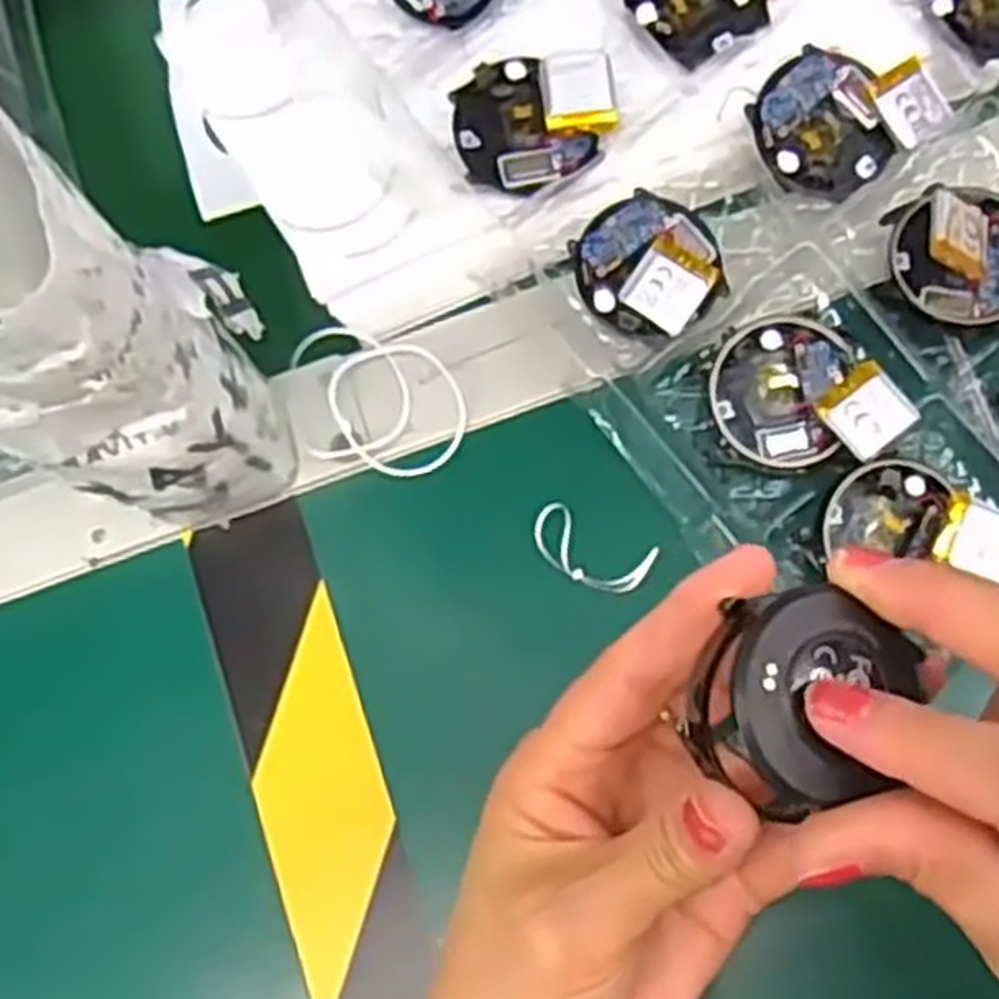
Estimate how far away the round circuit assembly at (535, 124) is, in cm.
34.2
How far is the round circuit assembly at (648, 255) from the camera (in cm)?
33.6
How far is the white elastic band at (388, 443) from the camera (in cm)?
36.3
